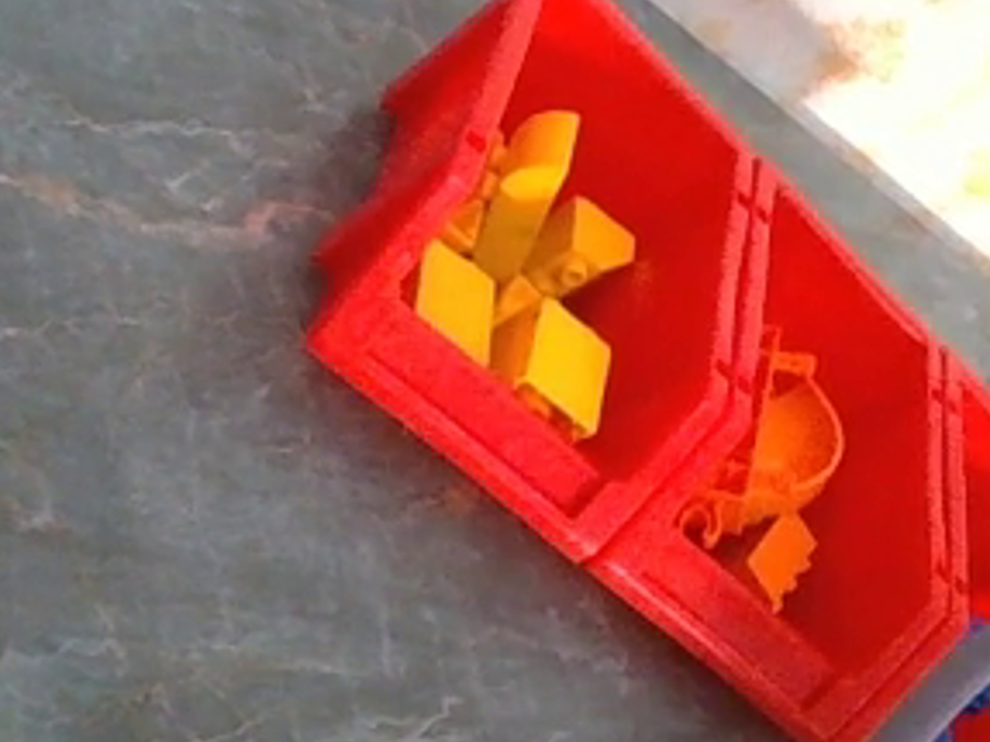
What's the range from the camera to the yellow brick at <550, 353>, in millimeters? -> 434 millimeters
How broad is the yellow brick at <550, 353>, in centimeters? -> 3.9 centimeters
